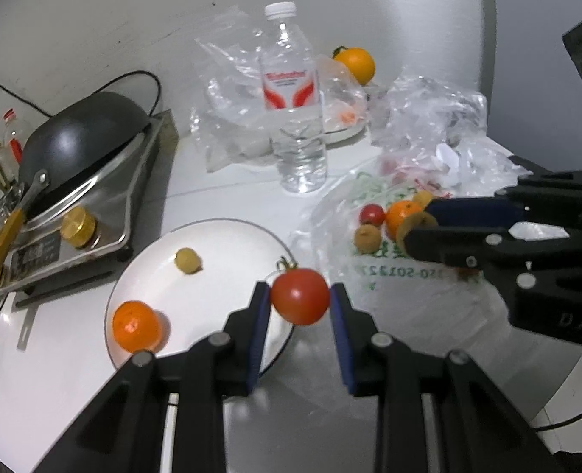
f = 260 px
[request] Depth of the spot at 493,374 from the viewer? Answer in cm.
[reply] about 13.0 cm
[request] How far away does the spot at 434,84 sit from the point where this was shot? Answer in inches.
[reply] about 9.3 in
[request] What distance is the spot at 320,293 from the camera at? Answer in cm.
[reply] about 11.4 cm
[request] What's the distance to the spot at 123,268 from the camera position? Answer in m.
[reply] about 0.266 m
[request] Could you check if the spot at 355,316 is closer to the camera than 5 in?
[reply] yep
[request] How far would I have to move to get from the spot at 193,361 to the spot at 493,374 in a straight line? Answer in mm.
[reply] about 204 mm
